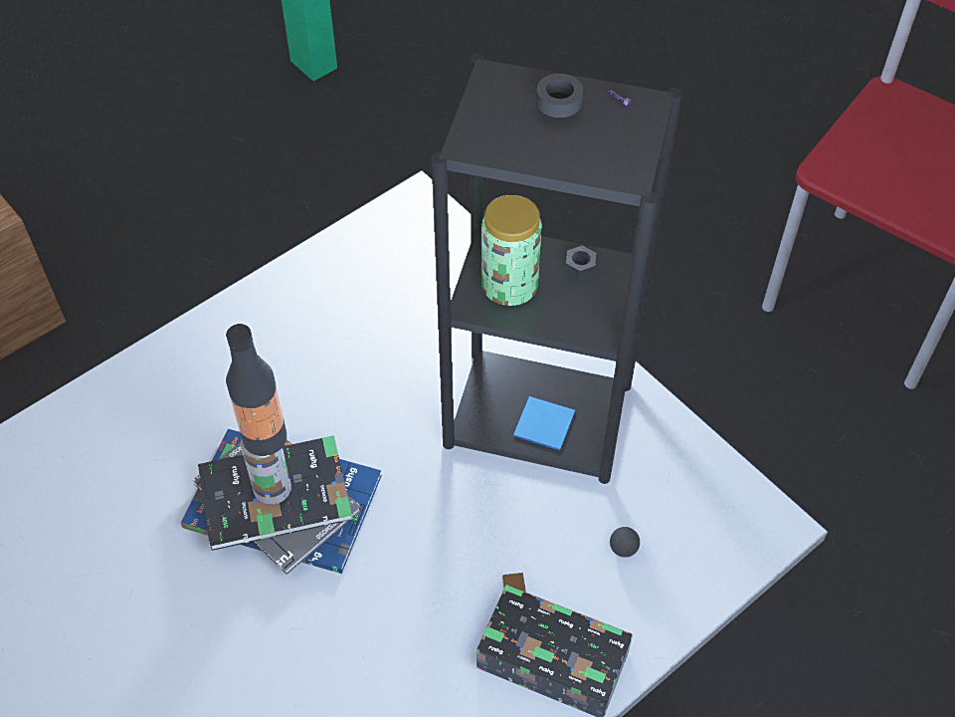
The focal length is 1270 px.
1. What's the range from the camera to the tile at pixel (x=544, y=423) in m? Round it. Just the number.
1.9
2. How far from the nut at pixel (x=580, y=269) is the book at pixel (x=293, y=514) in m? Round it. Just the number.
0.5
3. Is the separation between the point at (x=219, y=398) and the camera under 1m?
Nope
